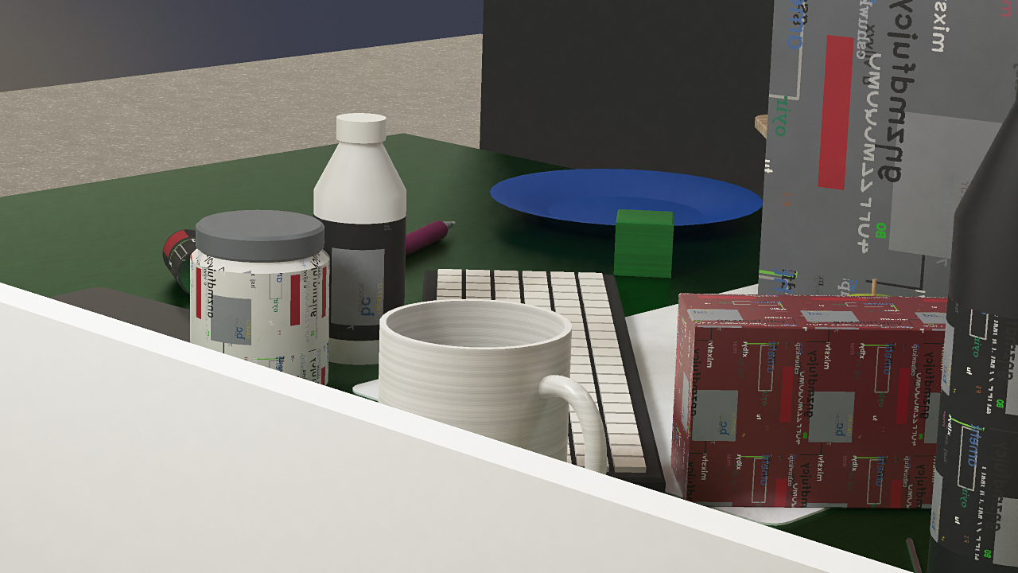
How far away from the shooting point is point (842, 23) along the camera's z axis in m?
1.390

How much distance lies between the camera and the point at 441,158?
2.102 m

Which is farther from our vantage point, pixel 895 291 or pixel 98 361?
pixel 895 291

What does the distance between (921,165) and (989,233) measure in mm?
359

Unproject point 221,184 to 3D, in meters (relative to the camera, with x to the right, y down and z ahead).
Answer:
(-0.233, -0.083, 1.972)

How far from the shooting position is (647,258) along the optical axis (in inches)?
66.99

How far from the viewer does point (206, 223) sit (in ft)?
4.549

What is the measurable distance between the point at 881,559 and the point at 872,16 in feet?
1.162

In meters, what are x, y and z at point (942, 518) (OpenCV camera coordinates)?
(0.192, 0.102, 1.074)

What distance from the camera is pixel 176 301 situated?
160.6 cm

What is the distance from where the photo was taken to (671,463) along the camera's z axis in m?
1.293

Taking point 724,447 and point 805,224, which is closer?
point 724,447

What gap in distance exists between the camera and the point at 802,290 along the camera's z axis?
56.51 inches

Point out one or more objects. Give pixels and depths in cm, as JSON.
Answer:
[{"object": "bottle", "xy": [361, 237], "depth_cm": 145.3}, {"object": "jar", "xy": [262, 290], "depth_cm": 136.0}]

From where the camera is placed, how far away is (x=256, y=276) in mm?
1358

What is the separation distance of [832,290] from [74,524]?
54.0cm

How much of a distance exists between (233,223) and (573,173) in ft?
2.057

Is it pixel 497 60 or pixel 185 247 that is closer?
pixel 185 247
